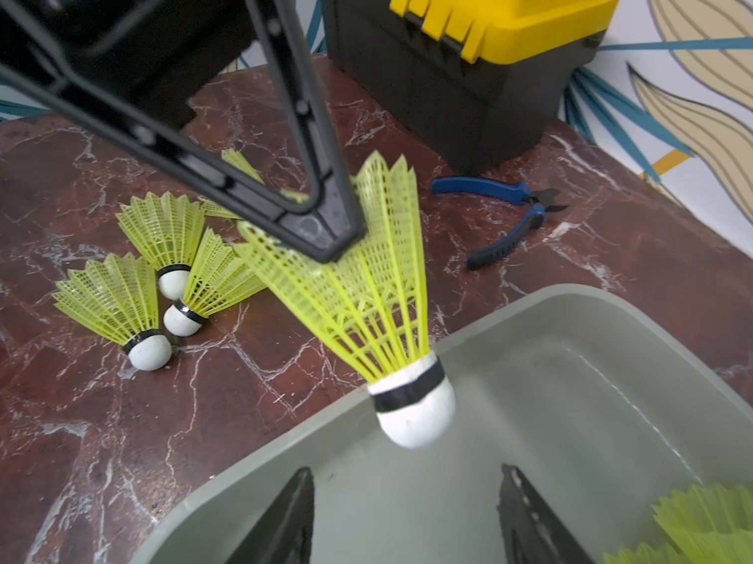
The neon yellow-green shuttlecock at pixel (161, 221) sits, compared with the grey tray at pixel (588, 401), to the left in the photo.
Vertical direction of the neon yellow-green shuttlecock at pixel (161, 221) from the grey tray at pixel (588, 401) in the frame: up
